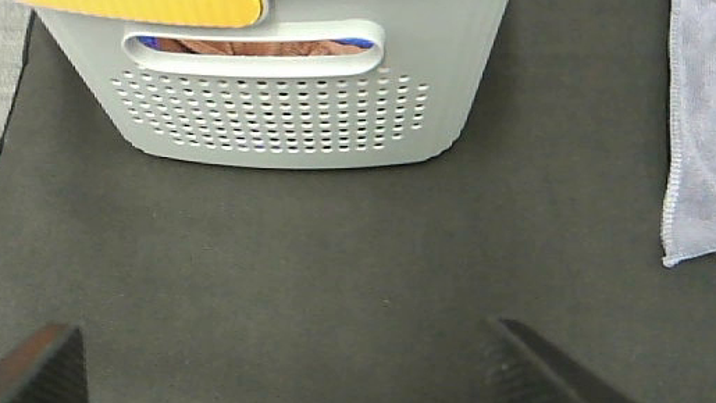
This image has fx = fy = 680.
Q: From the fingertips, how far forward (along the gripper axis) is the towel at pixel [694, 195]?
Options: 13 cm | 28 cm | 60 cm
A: 28 cm
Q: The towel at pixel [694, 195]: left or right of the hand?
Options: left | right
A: right
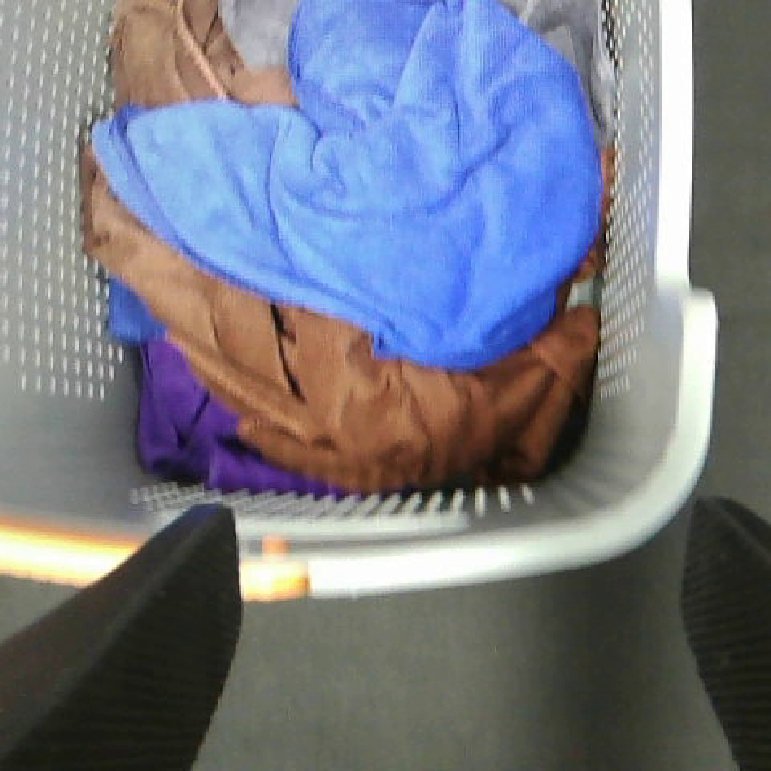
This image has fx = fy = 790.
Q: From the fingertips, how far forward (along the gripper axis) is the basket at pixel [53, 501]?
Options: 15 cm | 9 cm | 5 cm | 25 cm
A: 15 cm
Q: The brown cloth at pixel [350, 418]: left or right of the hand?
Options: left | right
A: left
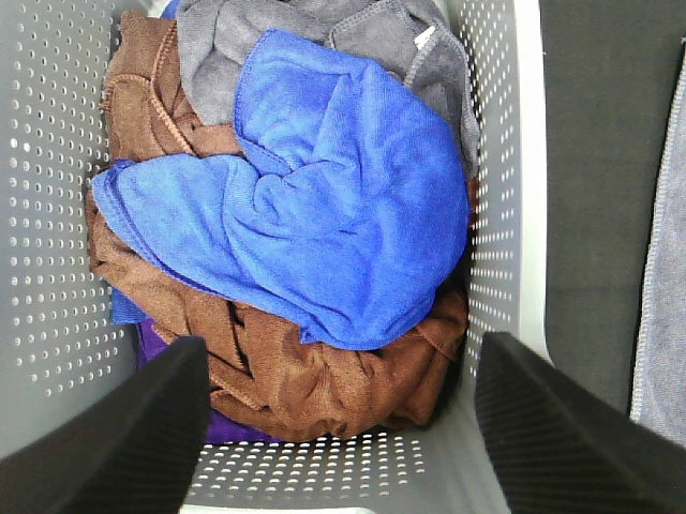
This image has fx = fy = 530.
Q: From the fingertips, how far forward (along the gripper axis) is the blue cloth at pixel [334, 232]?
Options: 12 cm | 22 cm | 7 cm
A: 22 cm
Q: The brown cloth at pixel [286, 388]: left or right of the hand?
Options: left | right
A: left
